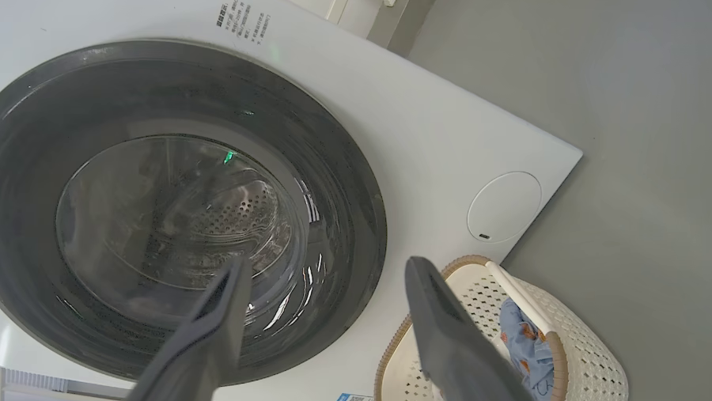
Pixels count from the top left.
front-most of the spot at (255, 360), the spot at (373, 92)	spot at (373, 92)
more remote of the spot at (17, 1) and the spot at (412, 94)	spot at (412, 94)
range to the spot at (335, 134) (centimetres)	38.0
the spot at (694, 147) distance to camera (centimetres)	44.0
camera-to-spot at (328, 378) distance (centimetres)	62.5
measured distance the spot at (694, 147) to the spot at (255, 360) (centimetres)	57.7
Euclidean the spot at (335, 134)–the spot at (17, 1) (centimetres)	30.0
